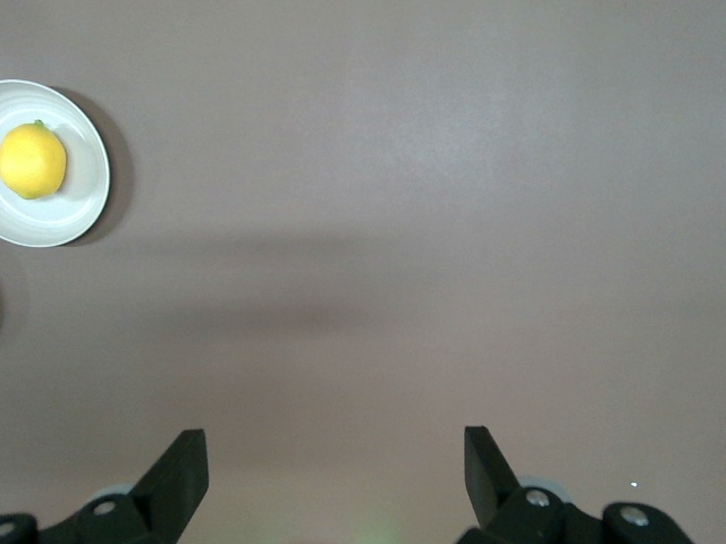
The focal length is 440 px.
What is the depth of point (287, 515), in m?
0.646
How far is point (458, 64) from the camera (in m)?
0.520
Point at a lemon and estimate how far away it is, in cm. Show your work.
Location: (31, 159)
Edge pixels: (33, 122), (33, 198)
Apparent size = 198 − 122 = 76 px
Actual size ≈ 8.7 cm
Distance from the camera = focal length × actual size / apparent size = 440 × 8.7 / 76 = 50.4 cm
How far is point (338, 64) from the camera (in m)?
0.523
